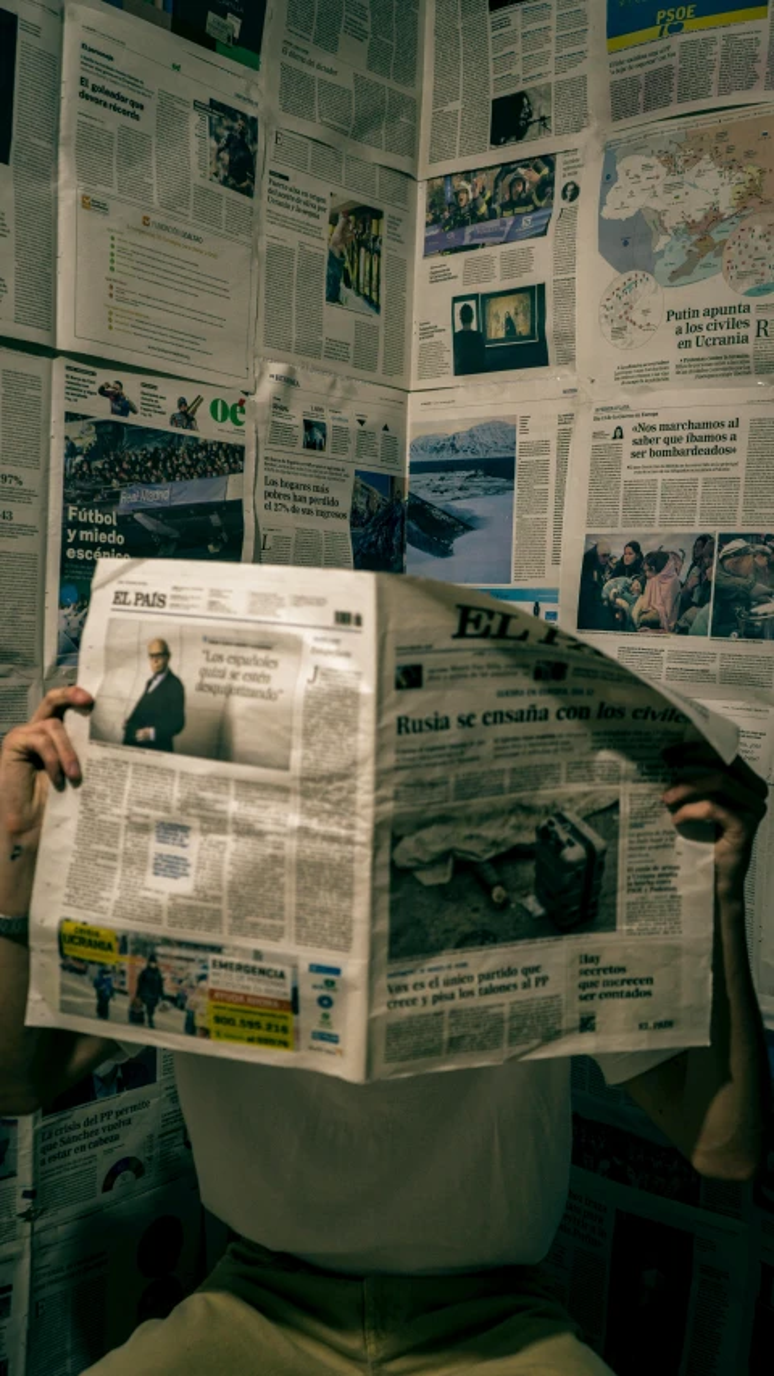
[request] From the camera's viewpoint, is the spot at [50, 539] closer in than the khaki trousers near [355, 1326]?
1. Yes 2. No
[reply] 2
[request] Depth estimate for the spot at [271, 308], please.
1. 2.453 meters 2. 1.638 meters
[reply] 2
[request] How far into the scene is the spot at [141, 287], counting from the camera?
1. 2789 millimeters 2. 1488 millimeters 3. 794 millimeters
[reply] 2
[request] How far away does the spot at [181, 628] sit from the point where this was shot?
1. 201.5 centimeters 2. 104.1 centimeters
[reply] 2
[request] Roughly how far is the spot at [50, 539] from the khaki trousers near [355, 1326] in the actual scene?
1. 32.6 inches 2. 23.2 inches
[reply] 1
